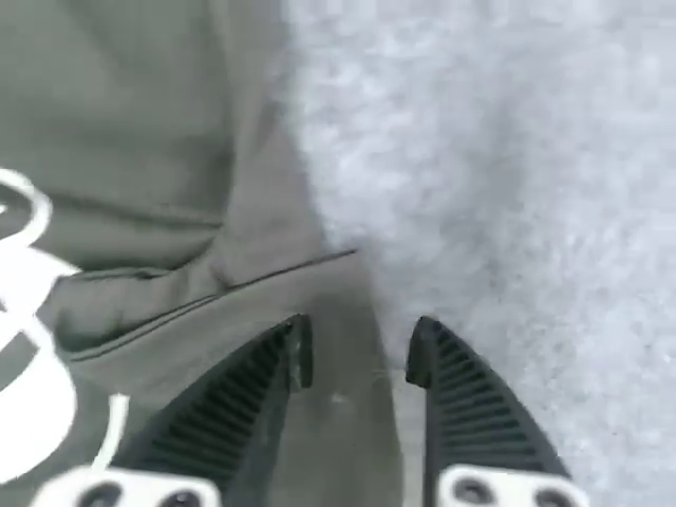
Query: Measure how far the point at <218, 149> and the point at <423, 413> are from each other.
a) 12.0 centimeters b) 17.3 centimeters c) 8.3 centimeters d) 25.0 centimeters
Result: a) 12.0 centimeters
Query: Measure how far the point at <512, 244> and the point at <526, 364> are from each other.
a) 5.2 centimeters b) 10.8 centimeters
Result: a) 5.2 centimeters
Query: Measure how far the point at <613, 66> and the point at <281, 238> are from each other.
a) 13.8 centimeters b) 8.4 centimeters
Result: a) 13.8 centimeters
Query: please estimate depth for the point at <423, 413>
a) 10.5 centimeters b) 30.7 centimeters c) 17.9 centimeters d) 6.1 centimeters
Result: c) 17.9 centimeters
